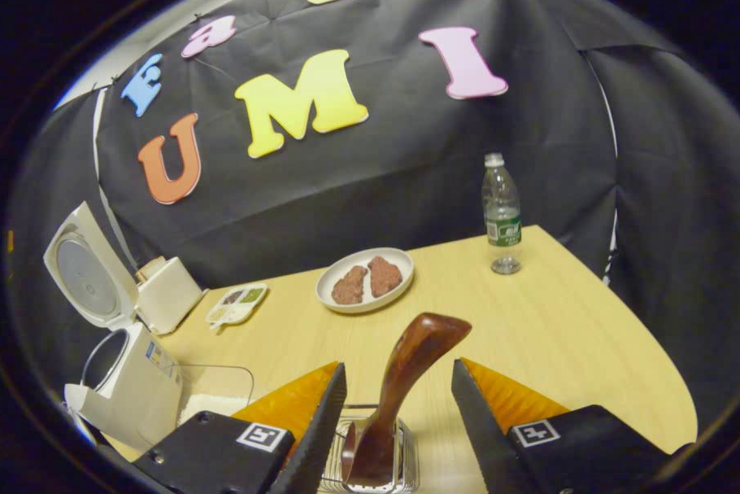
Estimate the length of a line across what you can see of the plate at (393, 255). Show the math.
True size ≈ 20.2 cm
Edge pixels: (317, 297), (413, 265)
Size in pixels = √((413 - 317)² + (297 - 265)²) = 101 px
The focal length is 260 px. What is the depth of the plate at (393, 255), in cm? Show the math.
Depth = focal length × true size / size in pixels = 260 × 20.2 / 101 = 52.0 cm
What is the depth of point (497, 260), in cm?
42.5
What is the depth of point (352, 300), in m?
0.457
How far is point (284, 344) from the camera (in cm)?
40.0
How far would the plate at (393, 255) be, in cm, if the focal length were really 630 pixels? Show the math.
Depth = focal length × true size / size in pixels = 630 × 20.2 / 101 = 126.0 cm
